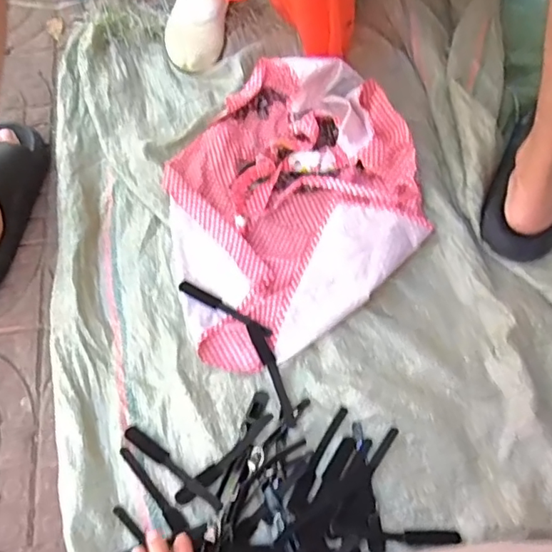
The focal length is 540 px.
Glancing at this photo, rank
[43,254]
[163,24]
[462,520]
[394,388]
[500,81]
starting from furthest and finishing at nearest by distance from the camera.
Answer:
[163,24]
[500,81]
[43,254]
[394,388]
[462,520]

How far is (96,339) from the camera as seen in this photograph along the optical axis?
658mm

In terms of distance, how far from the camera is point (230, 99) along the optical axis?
81.7 cm

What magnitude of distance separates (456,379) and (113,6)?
81.2cm

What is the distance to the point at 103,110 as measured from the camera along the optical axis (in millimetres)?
829

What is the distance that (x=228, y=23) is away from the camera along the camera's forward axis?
3.020 ft

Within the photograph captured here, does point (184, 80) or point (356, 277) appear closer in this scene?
point (356, 277)

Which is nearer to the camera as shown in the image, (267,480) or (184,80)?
(267,480)

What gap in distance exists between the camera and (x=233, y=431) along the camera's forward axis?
60.7cm

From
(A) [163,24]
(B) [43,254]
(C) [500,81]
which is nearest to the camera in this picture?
(B) [43,254]

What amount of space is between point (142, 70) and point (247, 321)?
1.598ft

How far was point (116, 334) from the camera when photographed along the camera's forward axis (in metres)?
0.671

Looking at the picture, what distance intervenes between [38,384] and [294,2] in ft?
2.034

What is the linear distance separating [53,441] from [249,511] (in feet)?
0.758

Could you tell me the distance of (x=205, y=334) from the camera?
64.7cm

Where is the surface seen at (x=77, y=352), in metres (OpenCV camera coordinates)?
(-0.238, 0.092, 0.643)

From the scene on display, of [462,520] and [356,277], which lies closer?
[462,520]

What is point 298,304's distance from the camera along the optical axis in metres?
0.659

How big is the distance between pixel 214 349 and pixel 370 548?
275mm

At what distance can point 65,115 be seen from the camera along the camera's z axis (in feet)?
2.695

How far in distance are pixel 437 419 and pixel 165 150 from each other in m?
0.525

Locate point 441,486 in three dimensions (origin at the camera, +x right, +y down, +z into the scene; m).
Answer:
(0.179, 0.228, 0.581)

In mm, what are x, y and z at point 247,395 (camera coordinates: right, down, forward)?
(-34, 140, 630)
